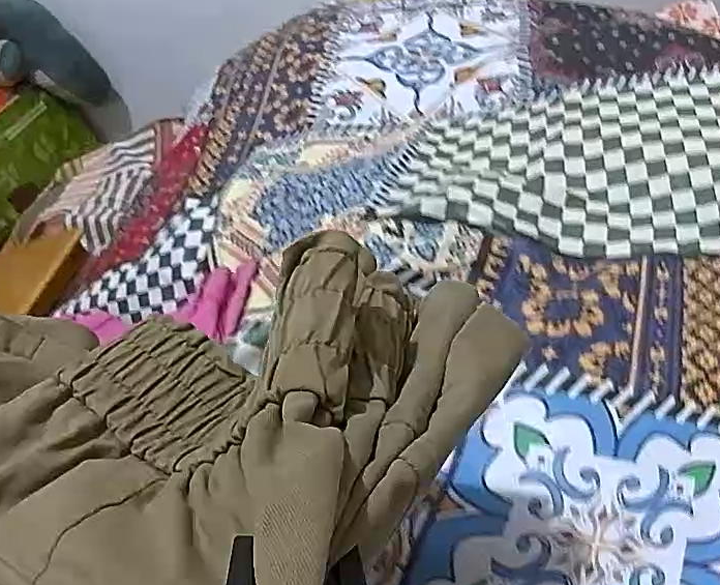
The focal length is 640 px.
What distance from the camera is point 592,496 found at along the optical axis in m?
0.24

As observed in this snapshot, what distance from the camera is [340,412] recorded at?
0.399 ft

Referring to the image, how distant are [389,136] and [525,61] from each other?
15.1 centimetres

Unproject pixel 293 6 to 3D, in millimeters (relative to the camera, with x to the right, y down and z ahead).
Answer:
(-142, -699, 1441)

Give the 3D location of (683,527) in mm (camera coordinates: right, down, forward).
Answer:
(130, 85, 216)

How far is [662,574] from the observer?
0.672 feet

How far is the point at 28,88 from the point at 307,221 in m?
1.46

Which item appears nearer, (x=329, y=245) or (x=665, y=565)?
(x=329, y=245)

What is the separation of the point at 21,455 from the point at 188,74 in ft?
5.22

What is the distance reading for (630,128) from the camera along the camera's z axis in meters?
0.42

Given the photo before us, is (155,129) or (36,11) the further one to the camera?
(36,11)

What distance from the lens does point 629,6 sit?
126.4cm

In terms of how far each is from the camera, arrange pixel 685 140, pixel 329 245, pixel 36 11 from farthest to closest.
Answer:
pixel 36 11 > pixel 685 140 > pixel 329 245

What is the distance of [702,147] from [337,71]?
1.213ft

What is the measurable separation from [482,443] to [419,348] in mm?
147

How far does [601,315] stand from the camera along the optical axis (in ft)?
1.00

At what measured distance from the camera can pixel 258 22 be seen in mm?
1479

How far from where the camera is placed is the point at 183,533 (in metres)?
0.14

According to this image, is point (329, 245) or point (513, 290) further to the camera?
point (513, 290)

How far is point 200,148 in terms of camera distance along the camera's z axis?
0.68m

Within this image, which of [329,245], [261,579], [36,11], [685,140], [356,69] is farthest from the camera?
[36,11]

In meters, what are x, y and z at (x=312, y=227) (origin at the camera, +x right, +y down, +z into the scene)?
(-0.031, -0.044, 0.431)

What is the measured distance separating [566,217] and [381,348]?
0.29 meters
